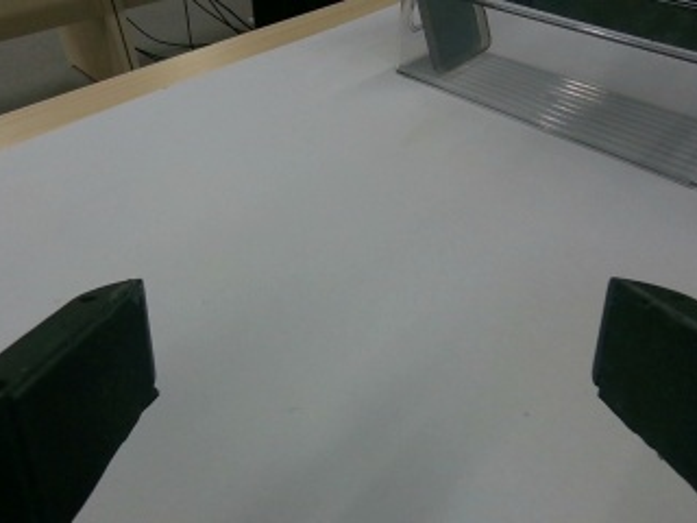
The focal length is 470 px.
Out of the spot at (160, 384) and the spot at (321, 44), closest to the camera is the spot at (160, 384).
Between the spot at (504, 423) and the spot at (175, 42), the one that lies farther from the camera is the spot at (175, 42).
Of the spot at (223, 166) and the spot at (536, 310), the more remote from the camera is the spot at (223, 166).
